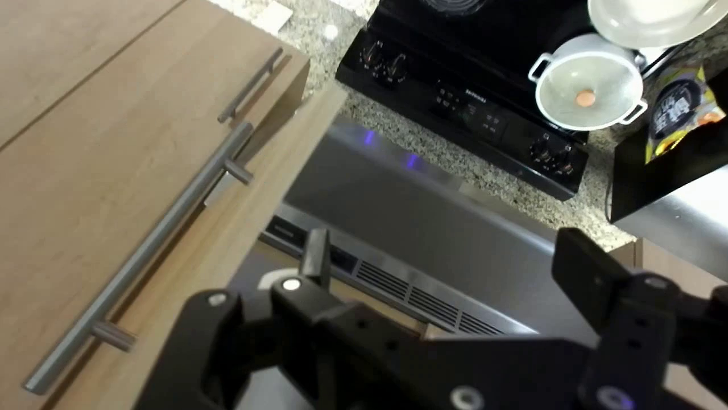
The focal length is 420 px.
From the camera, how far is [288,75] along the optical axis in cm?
78.5

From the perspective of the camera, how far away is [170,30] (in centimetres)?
75.4

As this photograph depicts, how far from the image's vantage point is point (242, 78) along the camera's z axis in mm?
750

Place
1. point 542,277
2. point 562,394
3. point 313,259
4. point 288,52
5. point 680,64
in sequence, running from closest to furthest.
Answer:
1. point 562,394
2. point 313,259
3. point 542,277
4. point 288,52
5. point 680,64

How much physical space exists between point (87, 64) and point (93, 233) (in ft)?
0.997

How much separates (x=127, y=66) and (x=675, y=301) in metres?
0.792

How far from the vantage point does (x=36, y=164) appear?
56.5 centimetres

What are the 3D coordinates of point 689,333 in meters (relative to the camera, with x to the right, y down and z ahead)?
(0.087, 0.035, 0.113)

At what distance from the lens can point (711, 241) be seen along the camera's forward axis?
1.164 metres

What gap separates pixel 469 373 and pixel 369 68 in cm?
118.1

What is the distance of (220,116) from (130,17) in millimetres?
261

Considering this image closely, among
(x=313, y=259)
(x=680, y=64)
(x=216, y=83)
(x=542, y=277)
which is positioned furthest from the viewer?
(x=680, y=64)

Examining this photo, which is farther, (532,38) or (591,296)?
(532,38)

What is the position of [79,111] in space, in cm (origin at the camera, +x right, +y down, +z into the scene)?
(-42.9, -14.1, 62.4)

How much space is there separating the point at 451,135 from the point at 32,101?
96.3 centimetres

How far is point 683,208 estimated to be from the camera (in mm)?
1113

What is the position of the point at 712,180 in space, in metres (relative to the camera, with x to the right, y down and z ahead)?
(0.836, -0.061, 1.011)

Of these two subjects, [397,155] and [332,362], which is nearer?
[332,362]

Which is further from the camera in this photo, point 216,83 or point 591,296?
point 216,83

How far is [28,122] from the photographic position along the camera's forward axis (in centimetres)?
59.2

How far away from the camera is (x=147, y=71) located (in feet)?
2.282

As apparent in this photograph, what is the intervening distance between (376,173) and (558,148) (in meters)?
0.904

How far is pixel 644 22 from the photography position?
0.989 m
